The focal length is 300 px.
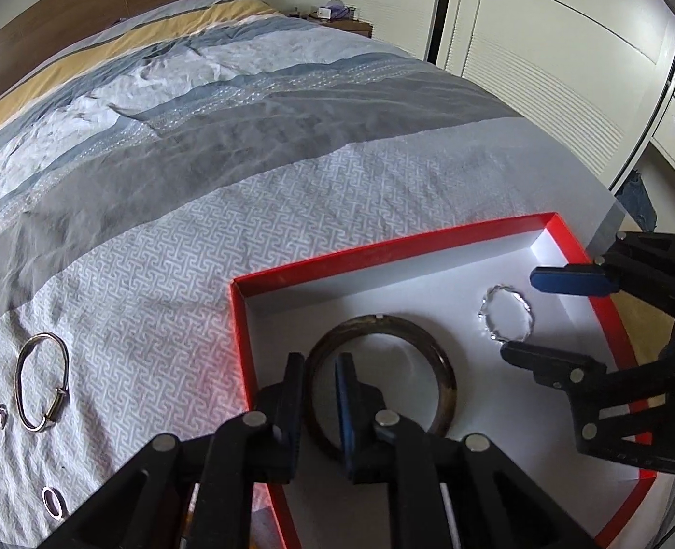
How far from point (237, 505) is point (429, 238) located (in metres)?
0.130

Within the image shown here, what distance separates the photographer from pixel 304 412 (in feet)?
0.387

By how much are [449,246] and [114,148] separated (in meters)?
0.330

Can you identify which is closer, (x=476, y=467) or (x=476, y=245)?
(x=476, y=467)

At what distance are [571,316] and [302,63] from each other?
47.5 cm

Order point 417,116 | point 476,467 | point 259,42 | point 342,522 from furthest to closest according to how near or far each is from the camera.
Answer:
1. point 259,42
2. point 417,116
3. point 342,522
4. point 476,467

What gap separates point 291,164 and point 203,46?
2.034ft

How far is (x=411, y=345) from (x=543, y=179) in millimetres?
241

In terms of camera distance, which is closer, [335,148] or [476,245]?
[476,245]

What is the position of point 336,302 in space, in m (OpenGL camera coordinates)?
(0.000, -0.014, -0.148)

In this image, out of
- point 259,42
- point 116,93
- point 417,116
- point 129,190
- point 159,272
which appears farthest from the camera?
point 259,42

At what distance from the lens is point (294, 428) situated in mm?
72

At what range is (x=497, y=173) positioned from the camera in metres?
0.227

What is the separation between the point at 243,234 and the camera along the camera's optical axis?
0.546 feet

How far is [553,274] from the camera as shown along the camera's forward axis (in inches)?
5.51

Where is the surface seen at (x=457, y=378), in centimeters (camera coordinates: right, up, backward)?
(6.3, -5.3, -13.7)

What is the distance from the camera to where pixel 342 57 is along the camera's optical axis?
40.3 centimetres

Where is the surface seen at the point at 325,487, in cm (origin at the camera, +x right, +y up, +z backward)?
(-0.4, -9.1, -10.4)

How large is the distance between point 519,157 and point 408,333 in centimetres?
24.9

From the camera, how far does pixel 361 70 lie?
36.4 cm

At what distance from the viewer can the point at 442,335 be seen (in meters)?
0.148

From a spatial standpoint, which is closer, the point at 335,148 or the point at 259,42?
the point at 335,148

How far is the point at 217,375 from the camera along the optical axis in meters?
0.126
